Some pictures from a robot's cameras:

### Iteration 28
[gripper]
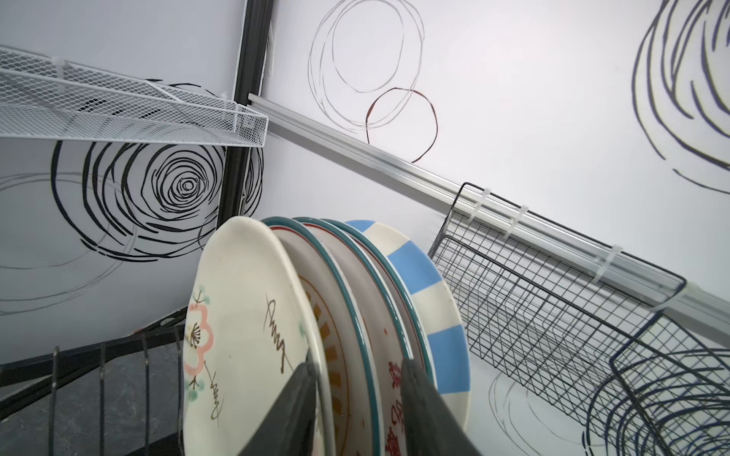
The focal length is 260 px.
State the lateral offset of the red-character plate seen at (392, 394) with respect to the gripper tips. 0.7 inches right.

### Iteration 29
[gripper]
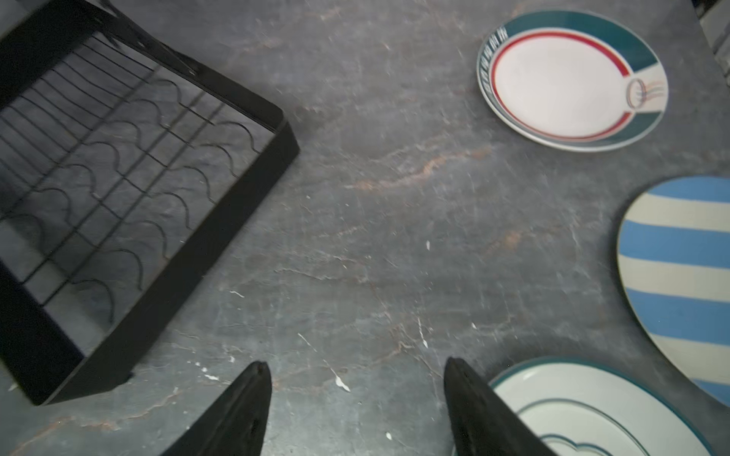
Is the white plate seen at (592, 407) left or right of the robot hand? Right.
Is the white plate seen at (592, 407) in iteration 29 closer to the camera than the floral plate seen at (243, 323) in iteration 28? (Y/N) N.
